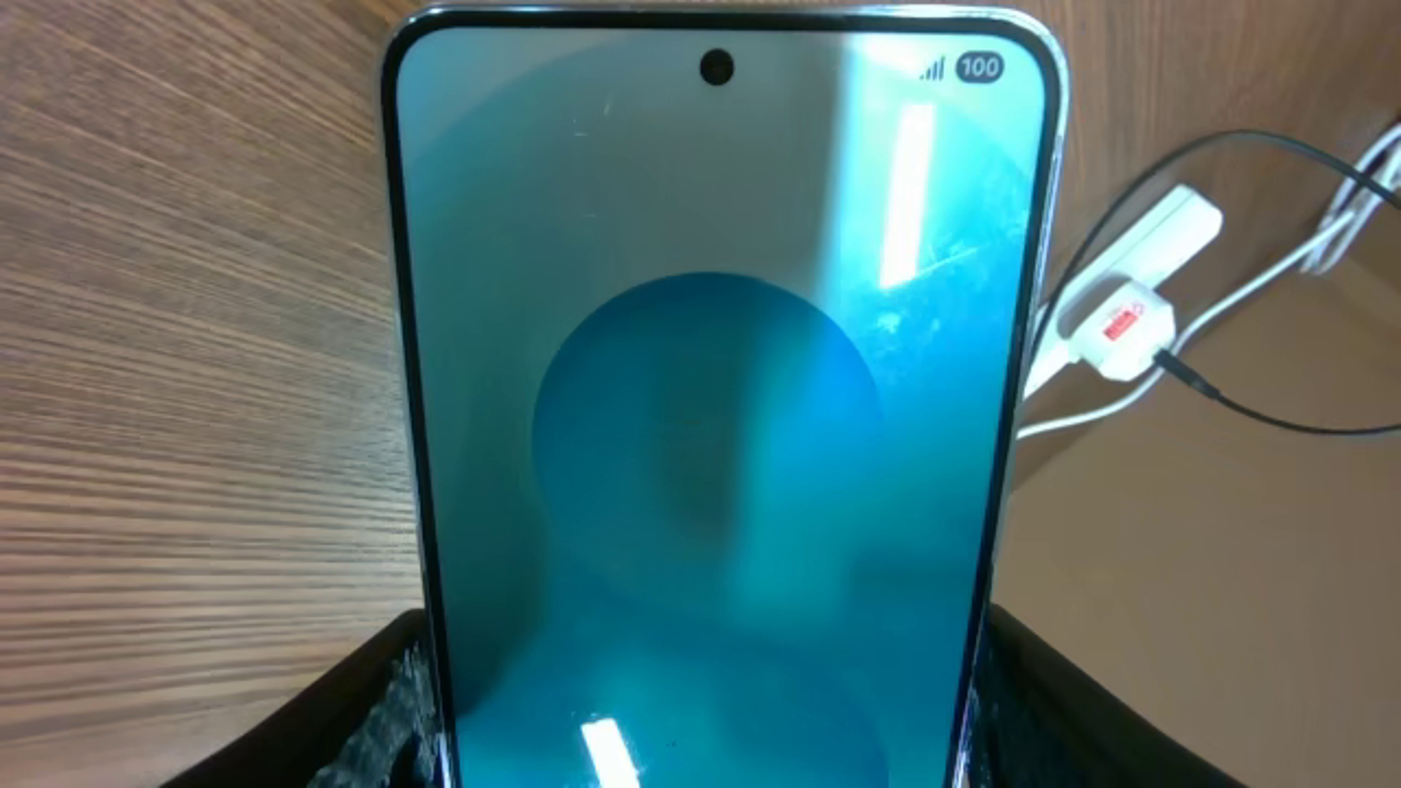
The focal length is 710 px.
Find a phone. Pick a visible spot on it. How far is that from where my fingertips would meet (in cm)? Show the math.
Where the fingertips would meet: at (694, 646), depth ≈ 9.5 cm
Phone: at (723, 198), depth ≈ 7.4 cm
Forward = object depth - fingertip depth = 7.4 - 9.5 = -2.1 cm
Right of the fingertips ≈ 0.3 cm
Down from the fingertips ≈ -5.4 cm
Total distance = √(forward² + right² + down²) = √((-2.1)² + 0.3² + (-5.4)²) = 5.8 cm
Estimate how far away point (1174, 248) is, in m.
0.397
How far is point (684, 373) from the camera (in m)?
0.080
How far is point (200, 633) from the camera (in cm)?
23.8
